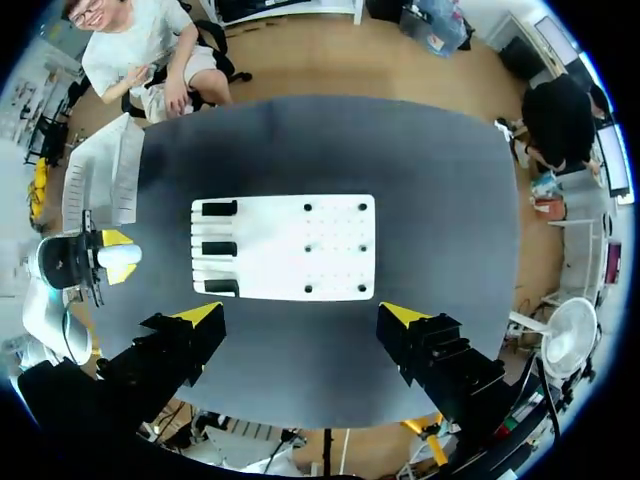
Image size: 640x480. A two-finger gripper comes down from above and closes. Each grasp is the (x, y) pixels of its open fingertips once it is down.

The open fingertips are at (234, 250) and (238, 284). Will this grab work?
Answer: No

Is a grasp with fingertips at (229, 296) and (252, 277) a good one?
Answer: No

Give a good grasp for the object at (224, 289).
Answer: [[224, 272], [225, 297]]

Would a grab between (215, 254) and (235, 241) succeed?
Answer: No

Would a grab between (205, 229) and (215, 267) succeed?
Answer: Yes

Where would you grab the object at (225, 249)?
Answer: [[224, 234], [225, 261]]

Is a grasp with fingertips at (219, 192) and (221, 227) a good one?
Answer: Yes

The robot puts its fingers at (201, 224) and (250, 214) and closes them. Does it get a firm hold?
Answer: No

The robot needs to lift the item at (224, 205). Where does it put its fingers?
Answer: [[224, 196], [224, 222]]

